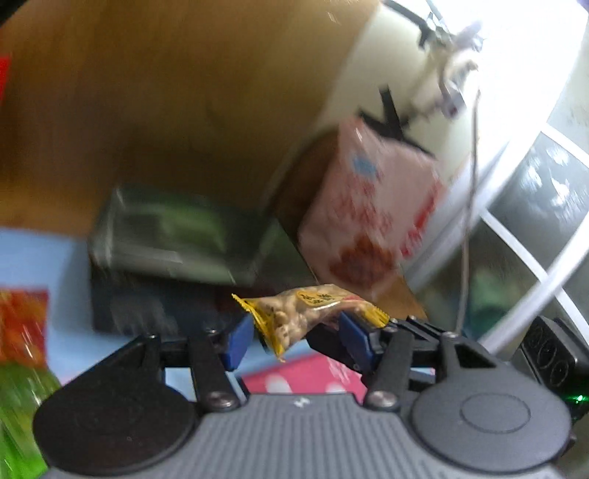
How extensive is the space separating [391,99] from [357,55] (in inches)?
3.78

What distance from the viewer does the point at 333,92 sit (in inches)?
12.44

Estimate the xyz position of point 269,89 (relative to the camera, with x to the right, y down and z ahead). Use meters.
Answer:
(-0.035, -0.181, 0.263)

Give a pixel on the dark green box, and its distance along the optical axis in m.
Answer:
[176,236], 0.235 m

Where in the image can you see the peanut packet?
(309,313)

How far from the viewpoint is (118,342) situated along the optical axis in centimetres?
20.2

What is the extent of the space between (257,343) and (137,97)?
0.298 meters

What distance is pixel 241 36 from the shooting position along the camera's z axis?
20.9cm

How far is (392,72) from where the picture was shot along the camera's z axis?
0.323m

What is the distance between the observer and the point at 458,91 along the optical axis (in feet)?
0.996

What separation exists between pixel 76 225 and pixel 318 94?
1.119 feet

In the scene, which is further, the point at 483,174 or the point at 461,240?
the point at 461,240

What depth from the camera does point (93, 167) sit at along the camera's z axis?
0.788 feet

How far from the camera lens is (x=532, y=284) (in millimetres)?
432

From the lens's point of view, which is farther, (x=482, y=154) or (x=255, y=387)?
(x=482, y=154)

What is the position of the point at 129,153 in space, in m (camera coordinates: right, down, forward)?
(-0.197, -0.114, 0.252)

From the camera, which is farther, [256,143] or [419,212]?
[419,212]

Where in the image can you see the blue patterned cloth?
(44, 254)

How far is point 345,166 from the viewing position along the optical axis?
0.337 m

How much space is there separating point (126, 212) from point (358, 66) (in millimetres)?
333
